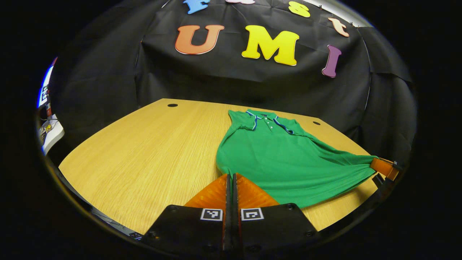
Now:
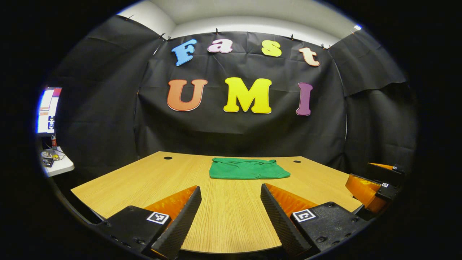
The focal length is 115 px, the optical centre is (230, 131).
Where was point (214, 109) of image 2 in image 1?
[231, 54]
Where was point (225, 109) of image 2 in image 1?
[243, 54]
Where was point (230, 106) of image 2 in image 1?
[249, 52]
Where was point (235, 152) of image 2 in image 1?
[250, 102]
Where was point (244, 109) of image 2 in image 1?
[266, 57]
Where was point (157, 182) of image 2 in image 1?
[156, 133]
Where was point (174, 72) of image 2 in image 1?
[185, 19]
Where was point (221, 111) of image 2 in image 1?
[239, 56]
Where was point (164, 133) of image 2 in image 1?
[168, 80]
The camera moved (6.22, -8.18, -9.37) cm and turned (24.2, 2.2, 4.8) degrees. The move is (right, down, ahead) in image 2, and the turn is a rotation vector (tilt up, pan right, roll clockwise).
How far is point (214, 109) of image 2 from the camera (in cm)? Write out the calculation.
In image 1: (231, 54)
Lens distortion: too large to triangulate
Estimated depth: about 79.9 cm
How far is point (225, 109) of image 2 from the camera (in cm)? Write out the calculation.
In image 1: (243, 54)
Lens distortion: too large to triangulate
Estimated depth: about 79.6 cm
